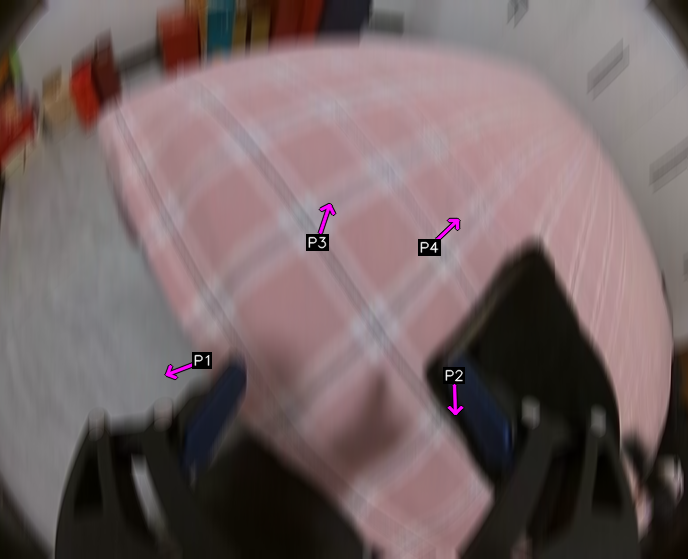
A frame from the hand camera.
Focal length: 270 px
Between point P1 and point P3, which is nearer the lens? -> point P3
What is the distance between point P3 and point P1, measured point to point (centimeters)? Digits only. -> 63.5
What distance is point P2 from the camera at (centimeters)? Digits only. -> 17.7
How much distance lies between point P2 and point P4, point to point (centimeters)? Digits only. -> 16.9
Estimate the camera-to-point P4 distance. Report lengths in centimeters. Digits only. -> 23.4
